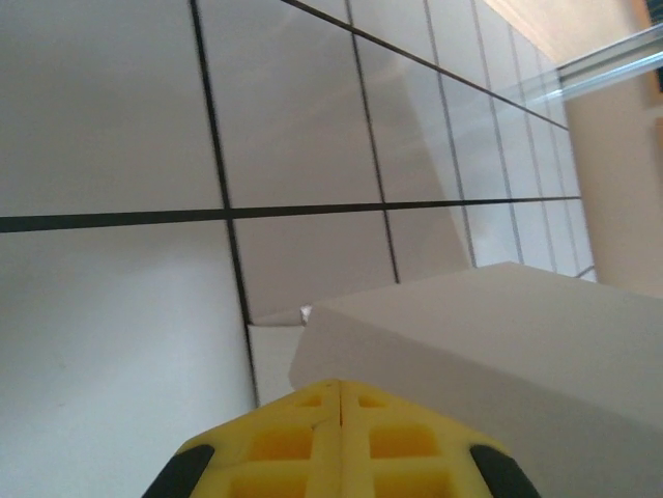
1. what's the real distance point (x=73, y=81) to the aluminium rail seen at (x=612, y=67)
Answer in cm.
My estimate is 68.0 cm.
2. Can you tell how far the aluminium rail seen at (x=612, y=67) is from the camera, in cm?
Its depth is about 56.5 cm.
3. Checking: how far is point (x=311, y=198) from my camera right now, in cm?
That's 18.4 cm.
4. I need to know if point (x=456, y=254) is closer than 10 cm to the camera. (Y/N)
N.
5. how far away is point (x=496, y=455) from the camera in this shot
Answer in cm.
Roughly 6.1 cm.
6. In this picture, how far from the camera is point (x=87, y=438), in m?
0.109 m.
